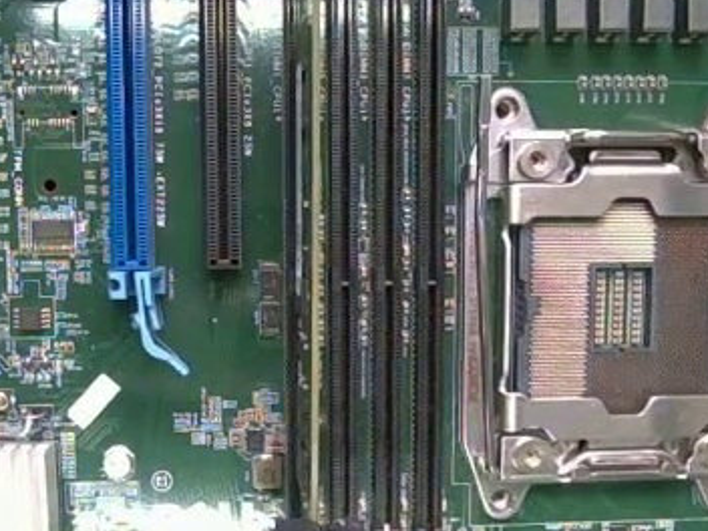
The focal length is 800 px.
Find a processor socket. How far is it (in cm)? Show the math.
Position in the image: (618, 266)
Endpoints: (615, 131), (615, 479)
Span in pixels = 479 − 131 = 348 px
Actual span ≈ 8.3 cm
Depth = focal length × actual span ÷ span in pixels = 800 × 8.3 ÷ 348 = 19.1 cm
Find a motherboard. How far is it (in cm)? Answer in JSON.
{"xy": [274, 165], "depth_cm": 18.6}
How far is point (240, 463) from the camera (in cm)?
19.1
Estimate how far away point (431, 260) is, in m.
0.188
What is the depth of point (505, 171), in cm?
18.6
